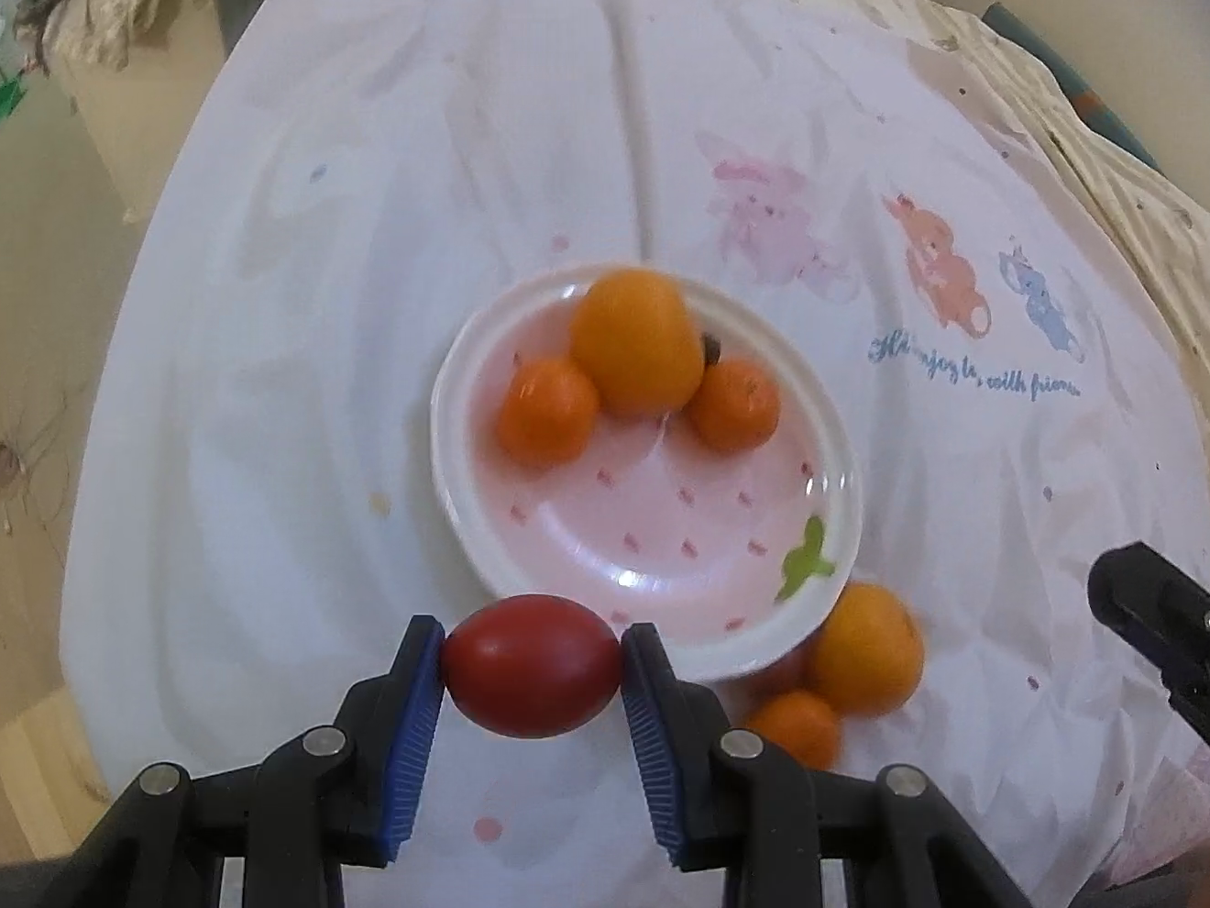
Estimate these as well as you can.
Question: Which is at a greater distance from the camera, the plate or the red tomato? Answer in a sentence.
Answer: Of the plate and the red tomato, the more distant from the viewpoint is the plate.

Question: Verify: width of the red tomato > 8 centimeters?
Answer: Nope.

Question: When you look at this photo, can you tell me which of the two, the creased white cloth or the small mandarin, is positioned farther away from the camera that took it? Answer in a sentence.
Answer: Of the creased white cloth and the small mandarin, the more remote from the camera is the creased white cloth.

